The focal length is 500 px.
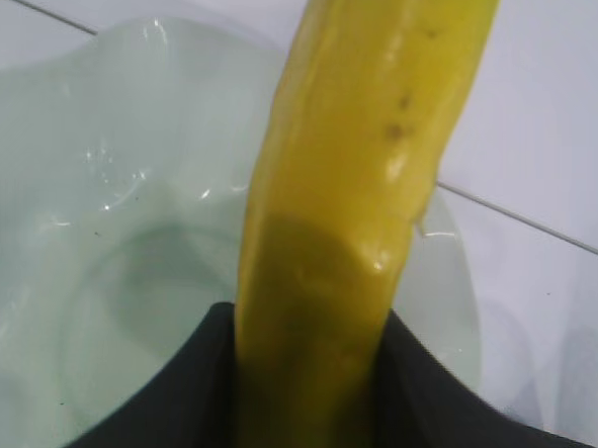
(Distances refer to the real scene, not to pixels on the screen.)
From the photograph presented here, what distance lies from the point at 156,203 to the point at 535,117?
0.255m

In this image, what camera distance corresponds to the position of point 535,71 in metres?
0.331

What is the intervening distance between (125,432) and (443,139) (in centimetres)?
7.1

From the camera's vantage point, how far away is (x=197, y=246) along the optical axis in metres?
0.205

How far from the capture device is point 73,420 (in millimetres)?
180

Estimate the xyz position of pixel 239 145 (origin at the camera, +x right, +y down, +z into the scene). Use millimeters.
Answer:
(-25, -33, 206)

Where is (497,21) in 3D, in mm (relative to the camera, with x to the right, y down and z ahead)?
(126, -128, 317)

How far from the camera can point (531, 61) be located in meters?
0.330

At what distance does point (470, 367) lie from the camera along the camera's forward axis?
27.8 cm

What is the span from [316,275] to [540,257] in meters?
0.270

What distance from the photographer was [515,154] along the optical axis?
31.4 centimetres

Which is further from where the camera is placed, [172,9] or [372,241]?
[172,9]

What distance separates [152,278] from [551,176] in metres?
0.265

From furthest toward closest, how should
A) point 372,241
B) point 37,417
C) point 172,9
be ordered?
1. point 172,9
2. point 37,417
3. point 372,241

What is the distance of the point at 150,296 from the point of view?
19.6cm

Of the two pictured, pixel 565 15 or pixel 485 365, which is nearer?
pixel 485 365

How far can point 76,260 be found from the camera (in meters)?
0.180

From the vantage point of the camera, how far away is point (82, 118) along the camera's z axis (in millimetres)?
180

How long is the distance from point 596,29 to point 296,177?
1.254 feet

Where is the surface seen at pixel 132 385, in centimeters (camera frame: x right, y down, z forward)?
(-6.4, 6.2, 19.2)

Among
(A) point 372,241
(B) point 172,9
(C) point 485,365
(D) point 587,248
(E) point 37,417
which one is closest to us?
(A) point 372,241

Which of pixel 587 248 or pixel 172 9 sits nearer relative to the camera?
pixel 172 9

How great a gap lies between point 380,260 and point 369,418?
0.101 feet
